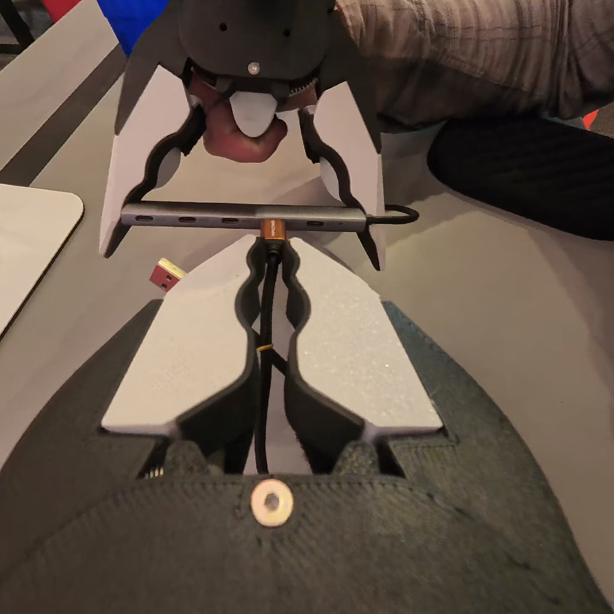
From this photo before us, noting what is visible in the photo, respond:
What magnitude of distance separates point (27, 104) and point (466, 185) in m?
0.538

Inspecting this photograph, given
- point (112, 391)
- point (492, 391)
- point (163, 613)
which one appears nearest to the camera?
point (163, 613)

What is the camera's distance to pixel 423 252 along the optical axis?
295mm

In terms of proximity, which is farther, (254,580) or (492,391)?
(492,391)

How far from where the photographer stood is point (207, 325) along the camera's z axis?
8.4 cm

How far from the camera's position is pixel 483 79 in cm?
29.4

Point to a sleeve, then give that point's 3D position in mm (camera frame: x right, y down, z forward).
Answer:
(502,44), at (164, -226, 279)

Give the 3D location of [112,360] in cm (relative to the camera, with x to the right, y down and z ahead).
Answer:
(-4.5, 1.2, 7.3)

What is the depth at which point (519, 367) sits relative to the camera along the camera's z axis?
255 millimetres

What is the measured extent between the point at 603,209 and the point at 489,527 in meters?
0.342

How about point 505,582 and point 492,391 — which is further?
point 492,391

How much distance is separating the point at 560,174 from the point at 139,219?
354 millimetres

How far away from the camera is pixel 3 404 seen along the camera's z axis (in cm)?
22.5

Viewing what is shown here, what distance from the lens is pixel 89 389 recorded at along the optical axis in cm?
6.7

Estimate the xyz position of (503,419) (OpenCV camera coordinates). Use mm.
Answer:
(37, 21, 71)

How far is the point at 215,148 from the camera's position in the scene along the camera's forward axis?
0.203m

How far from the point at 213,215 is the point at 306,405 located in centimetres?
11.6

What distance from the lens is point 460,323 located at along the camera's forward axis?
0.268 metres
